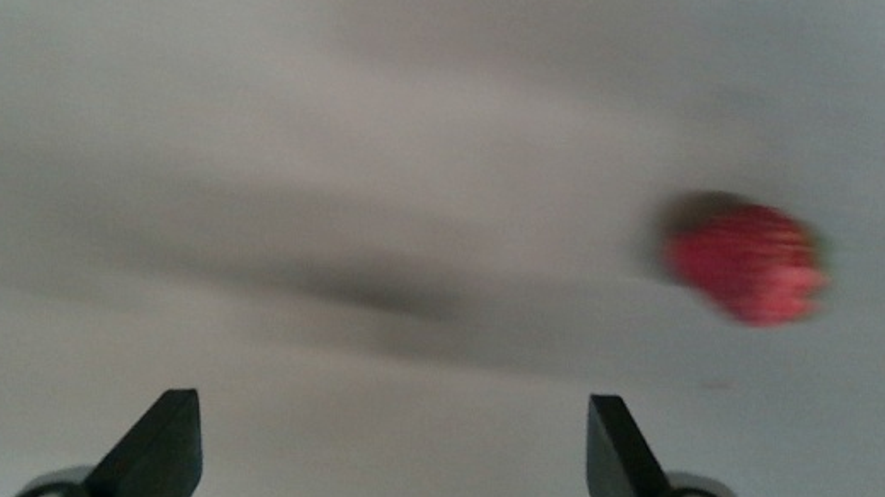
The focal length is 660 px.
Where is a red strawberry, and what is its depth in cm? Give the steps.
Position in the image: (751, 257)
Endpoints: (707, 223), (814, 306)
Size in the image = sqrt((814 - 707)^2 + (306 - 223)^2) = 135 px
Real size: about 3.4 cm
Distance from the camera = focal length * real size / size in the image = 660 * 3.4 / 135 = 16.6 cm
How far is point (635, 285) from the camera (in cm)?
20.0
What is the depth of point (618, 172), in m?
0.18
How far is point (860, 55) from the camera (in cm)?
16.9
